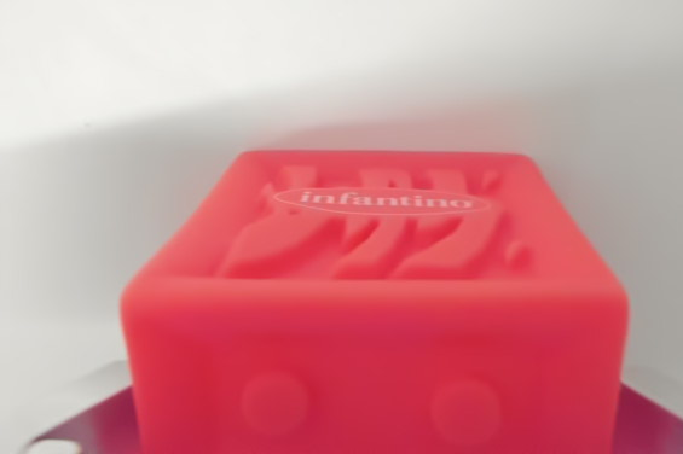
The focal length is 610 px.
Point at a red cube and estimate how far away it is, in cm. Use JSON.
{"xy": [347, 302], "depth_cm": 6.9}
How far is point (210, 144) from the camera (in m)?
0.11
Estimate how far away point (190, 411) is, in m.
0.07
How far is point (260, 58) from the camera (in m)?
0.11
